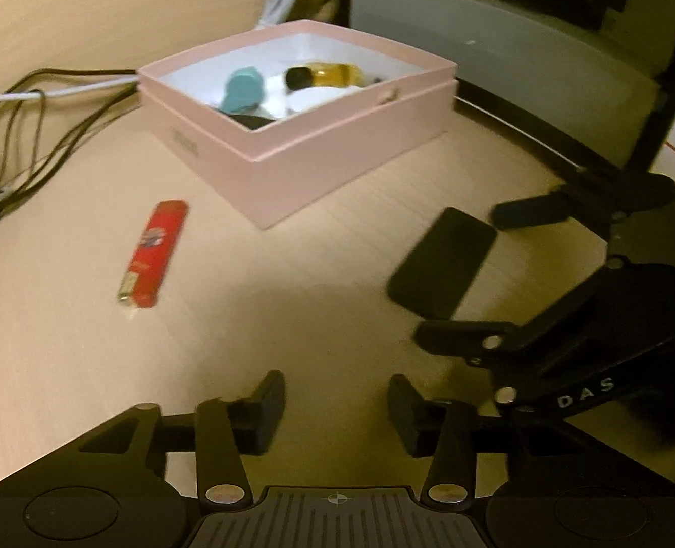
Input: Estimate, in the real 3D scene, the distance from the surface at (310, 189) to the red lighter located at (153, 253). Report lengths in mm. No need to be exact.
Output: 103 millimeters
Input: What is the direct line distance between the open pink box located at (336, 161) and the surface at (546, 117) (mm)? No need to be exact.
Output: 183 millimeters
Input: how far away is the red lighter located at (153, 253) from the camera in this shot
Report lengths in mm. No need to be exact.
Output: 199 millimeters
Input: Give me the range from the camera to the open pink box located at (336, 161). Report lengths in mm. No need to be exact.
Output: 231 millimeters
